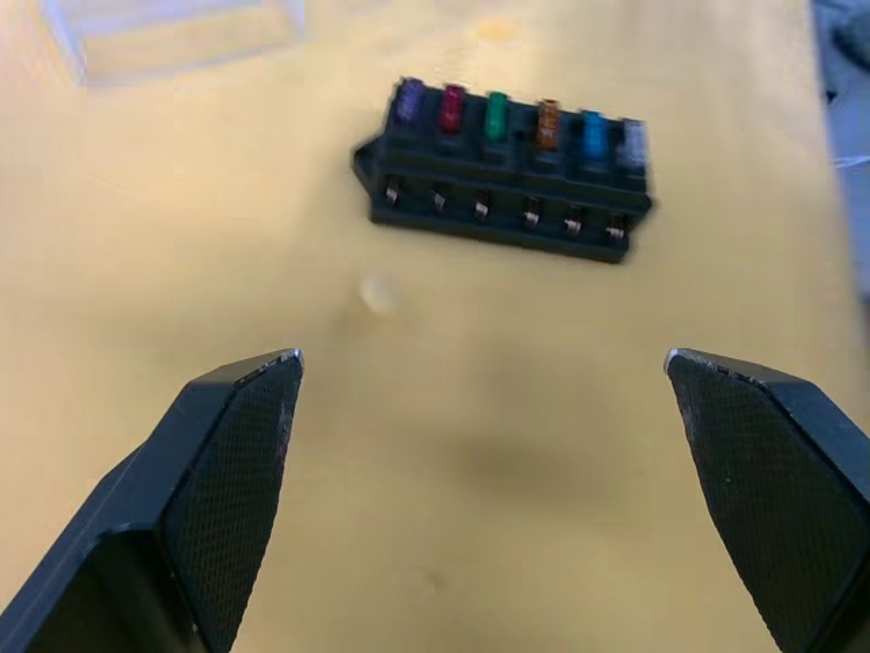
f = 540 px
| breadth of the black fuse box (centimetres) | 5 |
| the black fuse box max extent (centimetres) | 10 |
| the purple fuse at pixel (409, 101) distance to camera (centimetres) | 18 |
